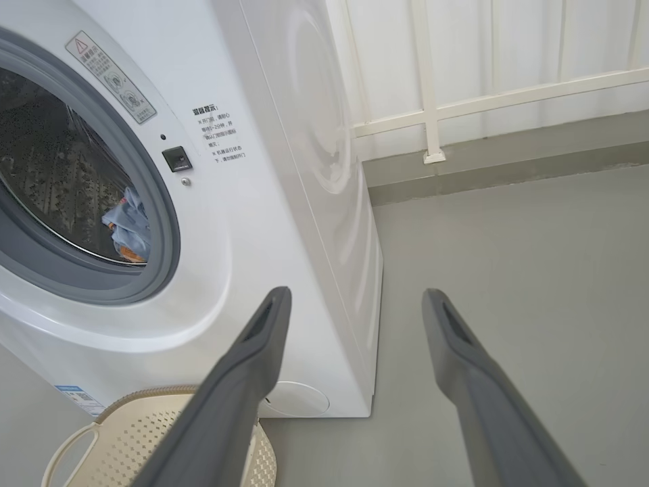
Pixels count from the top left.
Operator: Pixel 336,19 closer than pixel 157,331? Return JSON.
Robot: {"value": false}
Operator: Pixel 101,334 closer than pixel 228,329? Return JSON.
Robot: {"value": false}
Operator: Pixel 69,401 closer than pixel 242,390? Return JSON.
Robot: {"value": false}
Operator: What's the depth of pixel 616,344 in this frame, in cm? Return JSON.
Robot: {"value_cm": 45.2}
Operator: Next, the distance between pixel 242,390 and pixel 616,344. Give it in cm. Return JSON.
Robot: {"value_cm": 60.4}
